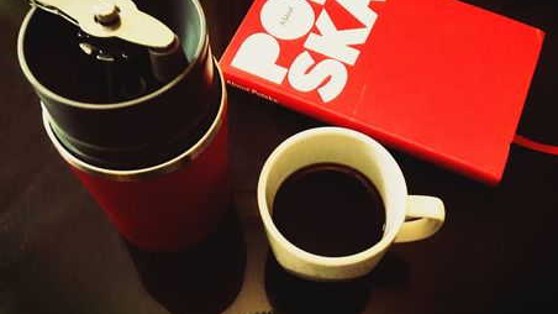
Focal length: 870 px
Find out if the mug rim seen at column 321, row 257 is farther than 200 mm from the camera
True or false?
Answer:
true
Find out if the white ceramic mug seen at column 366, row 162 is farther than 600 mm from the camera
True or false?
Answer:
false
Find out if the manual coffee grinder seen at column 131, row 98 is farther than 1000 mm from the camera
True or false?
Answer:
false
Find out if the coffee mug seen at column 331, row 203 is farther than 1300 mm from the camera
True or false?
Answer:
false
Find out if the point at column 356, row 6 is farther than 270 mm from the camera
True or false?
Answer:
true
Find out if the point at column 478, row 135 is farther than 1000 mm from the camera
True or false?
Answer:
false
